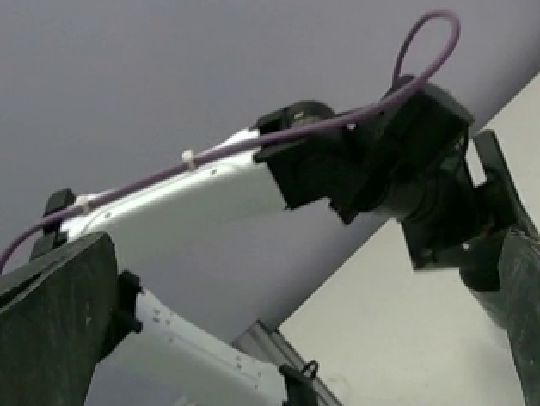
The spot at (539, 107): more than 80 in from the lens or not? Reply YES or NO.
NO.
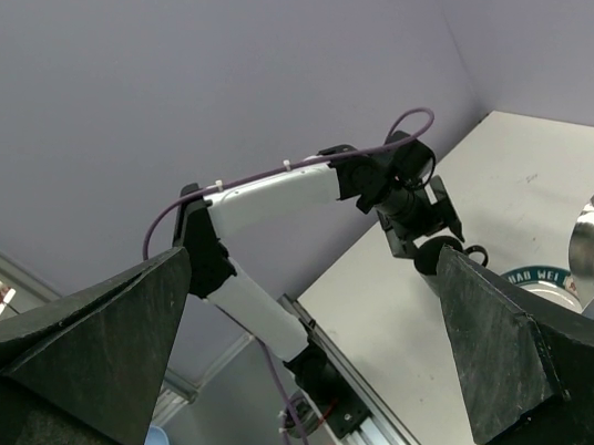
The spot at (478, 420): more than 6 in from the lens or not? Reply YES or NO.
NO.
